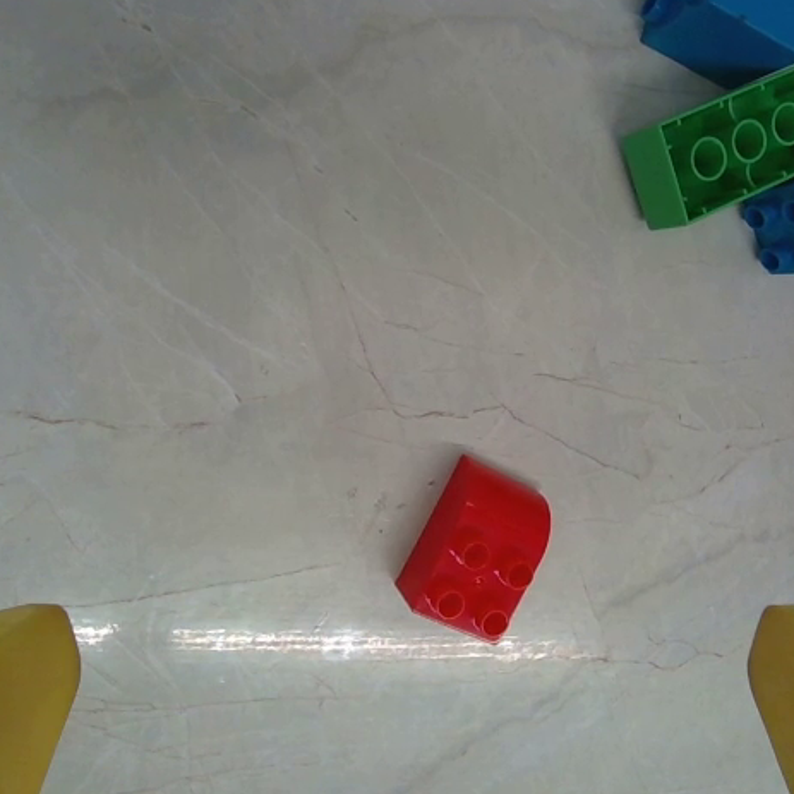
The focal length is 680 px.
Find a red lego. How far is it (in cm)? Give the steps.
Location: (477, 553)
Endpoints: (442, 622), (515, 482)
Apparent size = √((515 - 442)² + (622 - 482)²) = 158 px
True size ≈ 4.9 cm
Depth = focal length × true size / apparent size = 680 × 4.9 / 158 = 21.1 cm
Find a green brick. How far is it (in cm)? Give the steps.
Location: (755, 138)
Endpoints: (716, 101), (755, 193)
Apparent size = √((755 - 716)² + (193 - 101)²) = 100 px
True size ≈ 3.0 cm
Depth = focal length × true size / apparent size = 680 × 3.0 / 100 = 20.4 cm
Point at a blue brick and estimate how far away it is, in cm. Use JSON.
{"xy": [733, 26], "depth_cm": 19.3}
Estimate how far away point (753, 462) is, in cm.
24.9
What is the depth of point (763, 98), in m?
0.209
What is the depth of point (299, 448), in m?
0.200
